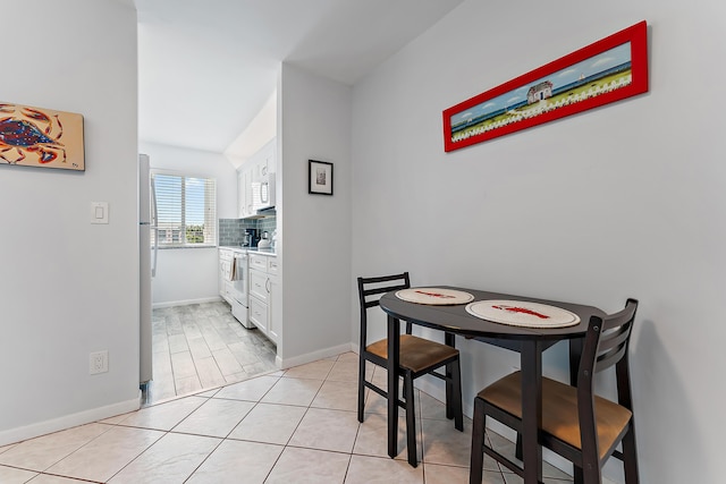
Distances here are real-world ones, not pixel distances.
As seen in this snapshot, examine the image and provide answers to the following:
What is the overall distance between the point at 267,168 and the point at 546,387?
3.68 meters

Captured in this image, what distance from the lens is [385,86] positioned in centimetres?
247

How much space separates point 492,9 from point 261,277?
281cm

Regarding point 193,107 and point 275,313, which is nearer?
point 275,313

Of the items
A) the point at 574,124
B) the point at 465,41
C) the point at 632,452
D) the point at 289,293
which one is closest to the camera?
the point at 632,452

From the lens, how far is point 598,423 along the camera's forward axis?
99cm

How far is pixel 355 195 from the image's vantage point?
281cm

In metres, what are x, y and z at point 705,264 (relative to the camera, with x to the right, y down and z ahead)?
(1.15, 0.08, 1.01)

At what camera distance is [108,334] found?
1.82 m

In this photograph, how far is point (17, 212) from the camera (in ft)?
5.25

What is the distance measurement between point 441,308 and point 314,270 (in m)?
1.54

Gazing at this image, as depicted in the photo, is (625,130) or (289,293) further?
(289,293)

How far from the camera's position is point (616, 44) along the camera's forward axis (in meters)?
1.18

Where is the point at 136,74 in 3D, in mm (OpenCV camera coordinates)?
(-1421, -1054, 1893)

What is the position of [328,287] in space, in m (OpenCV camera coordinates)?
(-0.31, 0.41, 2.73)

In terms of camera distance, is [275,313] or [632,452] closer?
[632,452]

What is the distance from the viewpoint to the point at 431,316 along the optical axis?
3.96ft

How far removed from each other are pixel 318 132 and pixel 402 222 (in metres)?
1.13

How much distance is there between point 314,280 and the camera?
2656 mm

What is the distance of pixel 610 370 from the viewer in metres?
1.24

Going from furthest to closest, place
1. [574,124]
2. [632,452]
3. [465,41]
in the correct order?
[465,41]
[574,124]
[632,452]

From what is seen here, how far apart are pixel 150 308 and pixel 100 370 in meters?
0.43

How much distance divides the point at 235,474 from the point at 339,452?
48 cm
